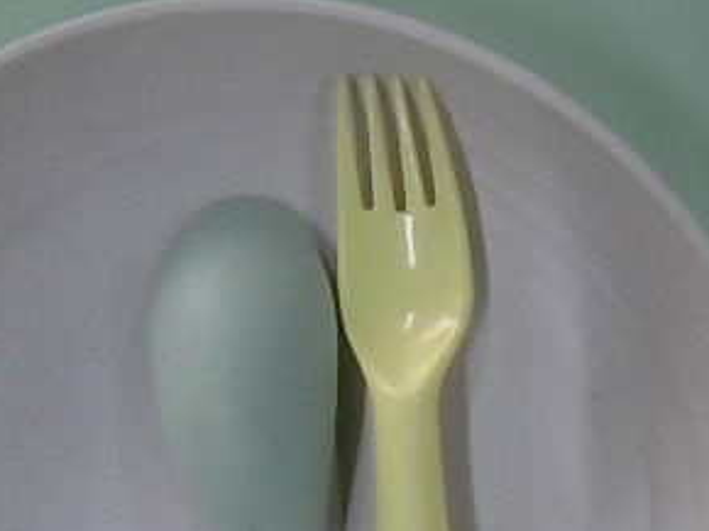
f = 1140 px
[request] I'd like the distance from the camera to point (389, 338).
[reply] 212 mm
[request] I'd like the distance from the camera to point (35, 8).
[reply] 236 mm
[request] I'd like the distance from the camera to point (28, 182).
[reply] 221 mm
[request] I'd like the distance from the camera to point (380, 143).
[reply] 211 mm
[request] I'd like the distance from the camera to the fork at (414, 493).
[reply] 211 mm
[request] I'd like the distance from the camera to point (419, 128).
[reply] 209 mm
